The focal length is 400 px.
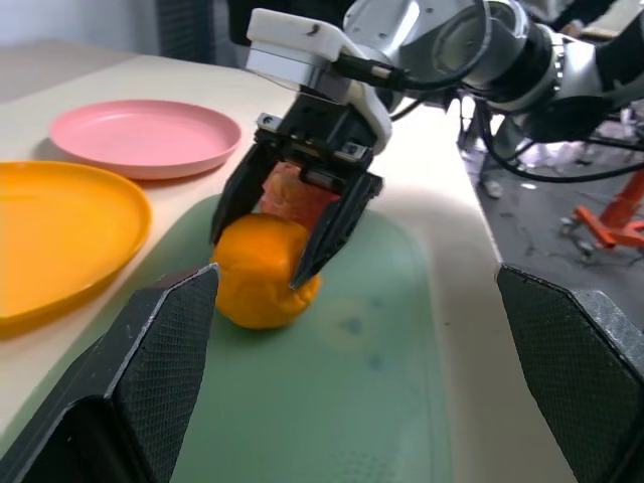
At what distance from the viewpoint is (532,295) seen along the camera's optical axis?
3.32 inches

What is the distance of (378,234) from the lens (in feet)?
1.157

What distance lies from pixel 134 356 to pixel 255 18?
182 mm

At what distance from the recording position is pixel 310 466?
18.6cm

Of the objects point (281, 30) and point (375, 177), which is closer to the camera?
point (281, 30)

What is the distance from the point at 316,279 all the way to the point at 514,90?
21.6 cm

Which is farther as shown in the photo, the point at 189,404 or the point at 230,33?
the point at 230,33

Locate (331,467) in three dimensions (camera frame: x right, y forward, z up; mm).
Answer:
(4, 187, -107)

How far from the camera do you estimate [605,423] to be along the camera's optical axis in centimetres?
6.3

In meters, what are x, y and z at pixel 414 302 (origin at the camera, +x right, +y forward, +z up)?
(0.066, 0.288, -0.043)

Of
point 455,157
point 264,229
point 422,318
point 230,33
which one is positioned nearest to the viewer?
point 264,229

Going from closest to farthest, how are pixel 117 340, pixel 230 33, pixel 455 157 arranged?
pixel 117 340, pixel 455 157, pixel 230 33

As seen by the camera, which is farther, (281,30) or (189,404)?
(281,30)

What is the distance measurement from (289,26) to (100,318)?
0.651 feet

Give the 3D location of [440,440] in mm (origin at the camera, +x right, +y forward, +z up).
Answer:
(61, 205, -103)

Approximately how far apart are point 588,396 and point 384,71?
0.530 feet

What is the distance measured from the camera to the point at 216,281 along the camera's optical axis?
0.328 feet

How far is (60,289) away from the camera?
253 mm

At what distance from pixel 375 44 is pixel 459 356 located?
20.3 cm

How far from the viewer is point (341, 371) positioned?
23.1 cm

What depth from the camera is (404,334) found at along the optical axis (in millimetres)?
261

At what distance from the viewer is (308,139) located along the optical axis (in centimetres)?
23.2

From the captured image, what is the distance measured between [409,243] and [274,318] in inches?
6.46
